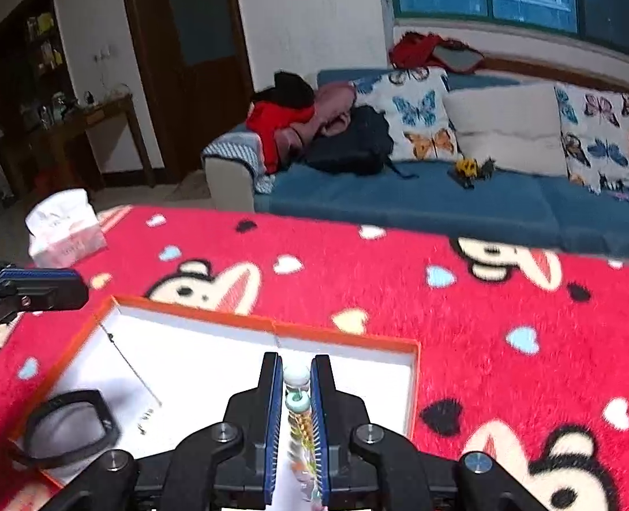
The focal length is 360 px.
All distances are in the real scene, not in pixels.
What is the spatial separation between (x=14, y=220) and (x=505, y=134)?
13.667 feet

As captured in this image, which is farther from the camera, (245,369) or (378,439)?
(245,369)

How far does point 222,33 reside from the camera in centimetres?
202.6

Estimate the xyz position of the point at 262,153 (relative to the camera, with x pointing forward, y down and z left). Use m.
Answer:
(1.358, -0.404, 0.201)

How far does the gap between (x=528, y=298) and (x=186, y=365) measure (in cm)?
32.9

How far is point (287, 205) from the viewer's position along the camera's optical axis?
50.50 inches

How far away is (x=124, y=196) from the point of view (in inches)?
99.57

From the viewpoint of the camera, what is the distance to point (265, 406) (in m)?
0.089

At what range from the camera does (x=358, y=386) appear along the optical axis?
254 millimetres

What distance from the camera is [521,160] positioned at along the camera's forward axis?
52.98 inches

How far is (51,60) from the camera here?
2.206 metres

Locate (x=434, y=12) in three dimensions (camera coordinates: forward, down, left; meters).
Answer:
(1.900, -1.649, -0.842)

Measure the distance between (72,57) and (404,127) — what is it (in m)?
2.639

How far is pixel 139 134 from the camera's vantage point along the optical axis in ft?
7.685

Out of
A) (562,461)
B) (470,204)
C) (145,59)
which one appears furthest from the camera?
(145,59)

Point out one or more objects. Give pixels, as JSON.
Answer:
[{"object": "black band", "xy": [70, 425]}, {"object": "beaded strand", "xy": [301, 425]}]

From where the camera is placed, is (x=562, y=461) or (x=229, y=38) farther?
(x=229, y=38)

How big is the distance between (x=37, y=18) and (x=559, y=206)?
3973 millimetres
